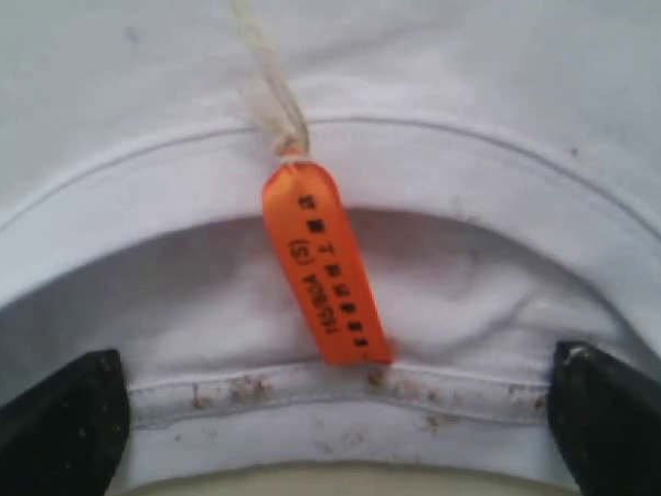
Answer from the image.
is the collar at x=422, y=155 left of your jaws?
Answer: no
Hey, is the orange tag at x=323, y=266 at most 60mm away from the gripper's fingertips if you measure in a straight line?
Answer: yes
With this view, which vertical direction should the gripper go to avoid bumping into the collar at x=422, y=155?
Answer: down
